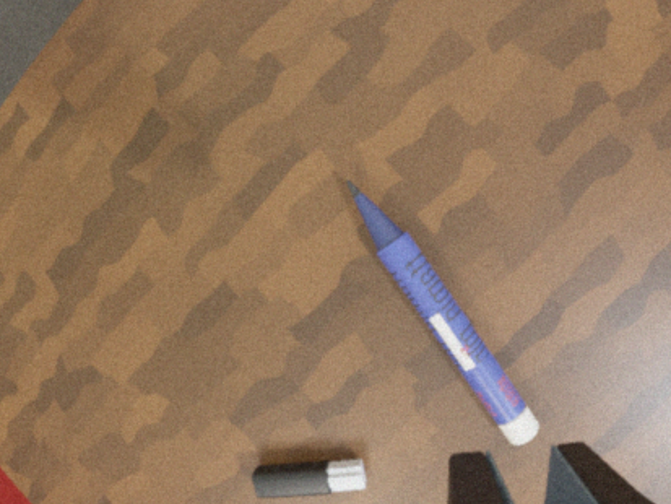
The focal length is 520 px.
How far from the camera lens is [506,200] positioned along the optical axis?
199 millimetres

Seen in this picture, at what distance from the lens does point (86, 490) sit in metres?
0.246

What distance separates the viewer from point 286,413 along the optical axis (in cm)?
22.2

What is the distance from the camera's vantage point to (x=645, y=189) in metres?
0.190

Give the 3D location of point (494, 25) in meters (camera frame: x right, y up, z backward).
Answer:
(0.064, 0.093, -0.192)

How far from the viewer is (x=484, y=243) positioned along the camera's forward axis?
20.3 centimetres

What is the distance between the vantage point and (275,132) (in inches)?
8.24

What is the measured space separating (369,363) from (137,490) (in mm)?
145

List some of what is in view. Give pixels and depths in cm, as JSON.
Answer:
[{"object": "plug", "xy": [307, 478], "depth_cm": 21.1}, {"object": "marker", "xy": [447, 322], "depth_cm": 19.4}]

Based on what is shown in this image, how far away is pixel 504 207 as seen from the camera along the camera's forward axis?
200 millimetres

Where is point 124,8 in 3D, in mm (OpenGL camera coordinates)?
(-100, 113, -212)

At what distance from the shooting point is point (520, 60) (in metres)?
0.192

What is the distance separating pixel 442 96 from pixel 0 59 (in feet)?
3.822
